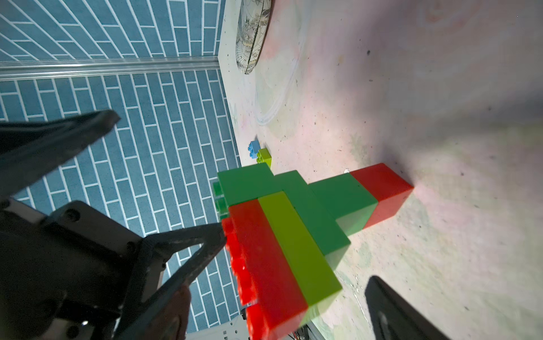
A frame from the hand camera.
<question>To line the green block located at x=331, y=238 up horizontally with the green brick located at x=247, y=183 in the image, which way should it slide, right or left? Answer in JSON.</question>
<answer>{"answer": "left"}</answer>
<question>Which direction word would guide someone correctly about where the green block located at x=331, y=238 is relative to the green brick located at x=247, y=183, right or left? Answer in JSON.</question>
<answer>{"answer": "right"}</answer>
